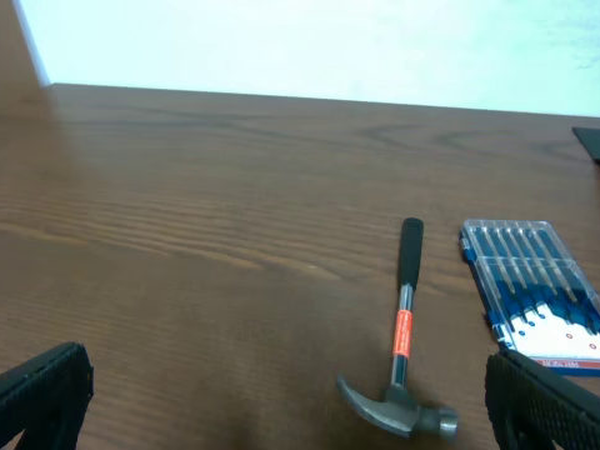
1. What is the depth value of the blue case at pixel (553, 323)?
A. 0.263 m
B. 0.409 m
A.
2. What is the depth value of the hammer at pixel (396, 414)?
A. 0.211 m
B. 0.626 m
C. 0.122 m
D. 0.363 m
A.
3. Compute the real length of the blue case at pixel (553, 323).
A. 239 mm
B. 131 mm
B.
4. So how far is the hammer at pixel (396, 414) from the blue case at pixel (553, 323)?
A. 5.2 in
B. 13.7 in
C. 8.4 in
A.
